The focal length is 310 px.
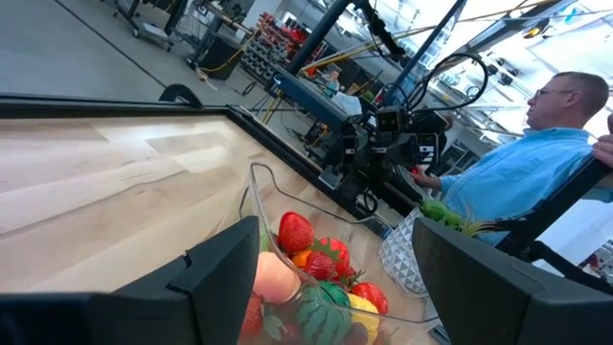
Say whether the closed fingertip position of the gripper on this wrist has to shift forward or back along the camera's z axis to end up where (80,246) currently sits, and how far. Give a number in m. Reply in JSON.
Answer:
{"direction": "forward", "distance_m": 0.109}

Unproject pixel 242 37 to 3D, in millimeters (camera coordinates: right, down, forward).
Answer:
(-760, -1579, 3537)

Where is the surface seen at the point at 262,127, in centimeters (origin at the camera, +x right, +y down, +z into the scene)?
(-9.2, -9.5, 61.5)

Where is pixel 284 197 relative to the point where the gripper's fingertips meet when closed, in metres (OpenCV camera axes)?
(-0.045, 0.013, 0.342)

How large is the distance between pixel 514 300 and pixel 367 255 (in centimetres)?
42.0

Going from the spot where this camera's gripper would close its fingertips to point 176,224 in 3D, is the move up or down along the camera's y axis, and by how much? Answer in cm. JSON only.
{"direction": "down", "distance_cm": 2.7}

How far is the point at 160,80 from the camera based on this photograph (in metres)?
2.509

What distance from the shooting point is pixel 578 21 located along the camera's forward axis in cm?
286.0

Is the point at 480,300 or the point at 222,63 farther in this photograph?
the point at 222,63

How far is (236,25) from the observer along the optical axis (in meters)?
3.413

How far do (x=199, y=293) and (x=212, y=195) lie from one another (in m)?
0.304

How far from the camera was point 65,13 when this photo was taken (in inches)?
95.54

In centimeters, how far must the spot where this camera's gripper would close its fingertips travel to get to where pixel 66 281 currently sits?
19.3

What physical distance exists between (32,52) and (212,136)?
2123mm

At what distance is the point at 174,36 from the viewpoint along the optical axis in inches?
134.44

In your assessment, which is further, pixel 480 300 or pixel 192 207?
pixel 192 207

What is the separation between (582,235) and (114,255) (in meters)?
2.984

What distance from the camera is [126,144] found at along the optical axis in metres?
0.333

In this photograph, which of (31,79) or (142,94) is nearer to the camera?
(31,79)

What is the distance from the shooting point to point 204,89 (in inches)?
115.42

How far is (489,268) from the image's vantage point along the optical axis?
0.068 meters

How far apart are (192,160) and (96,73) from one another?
2.189 m

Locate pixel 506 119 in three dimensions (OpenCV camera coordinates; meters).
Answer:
(2.298, -0.658, 3.585)

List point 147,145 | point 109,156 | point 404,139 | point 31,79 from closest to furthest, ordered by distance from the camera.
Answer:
point 109,156
point 147,145
point 404,139
point 31,79

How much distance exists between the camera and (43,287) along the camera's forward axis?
0.611 feet

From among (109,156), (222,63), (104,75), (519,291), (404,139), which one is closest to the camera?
(519,291)

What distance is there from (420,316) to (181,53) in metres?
3.626
